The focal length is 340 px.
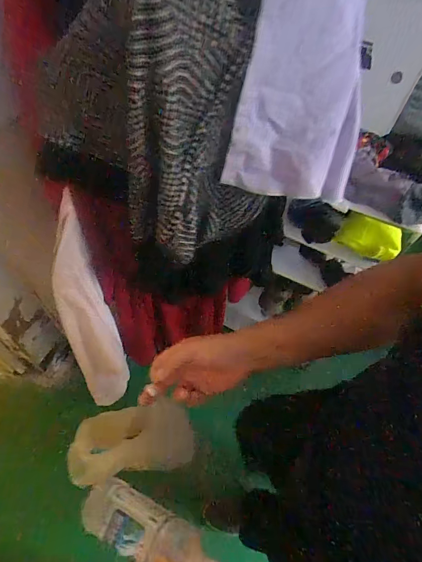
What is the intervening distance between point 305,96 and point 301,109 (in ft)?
0.06

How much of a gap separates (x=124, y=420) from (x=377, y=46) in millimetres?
1176

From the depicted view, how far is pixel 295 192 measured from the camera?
61.5 centimetres

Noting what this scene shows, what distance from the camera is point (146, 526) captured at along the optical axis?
0.38m

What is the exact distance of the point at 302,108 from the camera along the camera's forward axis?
0.54 m

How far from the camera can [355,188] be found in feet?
2.82

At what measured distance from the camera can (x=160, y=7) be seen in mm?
393

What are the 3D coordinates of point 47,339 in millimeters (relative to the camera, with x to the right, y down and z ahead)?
(-578, 207, 1210)

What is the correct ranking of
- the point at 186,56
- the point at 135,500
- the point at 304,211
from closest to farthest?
the point at 135,500 < the point at 186,56 < the point at 304,211

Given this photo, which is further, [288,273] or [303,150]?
[288,273]

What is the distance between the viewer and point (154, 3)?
0.39 metres

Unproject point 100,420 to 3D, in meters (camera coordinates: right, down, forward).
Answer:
(-0.240, 0.304, 0.745)

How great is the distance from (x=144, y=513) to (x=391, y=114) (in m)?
1.25

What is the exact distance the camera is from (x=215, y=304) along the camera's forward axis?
1.17 metres

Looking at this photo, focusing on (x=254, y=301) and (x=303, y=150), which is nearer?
(x=303, y=150)

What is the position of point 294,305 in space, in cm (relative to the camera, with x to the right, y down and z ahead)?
(29.9, 8.7, 122.4)

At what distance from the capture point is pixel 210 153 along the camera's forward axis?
562 mm

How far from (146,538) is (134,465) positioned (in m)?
0.38

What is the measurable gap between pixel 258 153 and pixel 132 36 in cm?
25.5

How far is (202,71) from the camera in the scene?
18.38 inches

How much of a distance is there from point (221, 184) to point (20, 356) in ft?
3.46

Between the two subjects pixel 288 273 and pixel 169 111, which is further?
pixel 288 273

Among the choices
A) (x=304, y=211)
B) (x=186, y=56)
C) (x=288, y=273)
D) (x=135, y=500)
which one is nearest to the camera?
(x=135, y=500)
